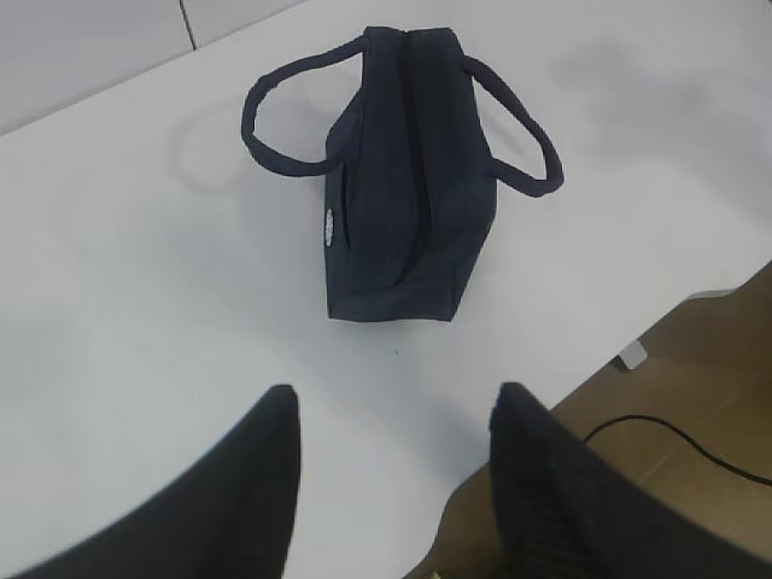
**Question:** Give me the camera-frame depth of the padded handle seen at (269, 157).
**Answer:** I'd estimate 44.8 cm.

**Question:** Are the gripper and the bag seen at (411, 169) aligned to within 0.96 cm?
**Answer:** Nope.

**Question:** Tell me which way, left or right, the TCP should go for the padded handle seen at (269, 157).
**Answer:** Left, judging by the image.

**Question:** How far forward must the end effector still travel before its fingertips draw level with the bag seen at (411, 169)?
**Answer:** Approximately 34.6 cm.

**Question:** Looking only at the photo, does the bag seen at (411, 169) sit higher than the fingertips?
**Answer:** Yep.

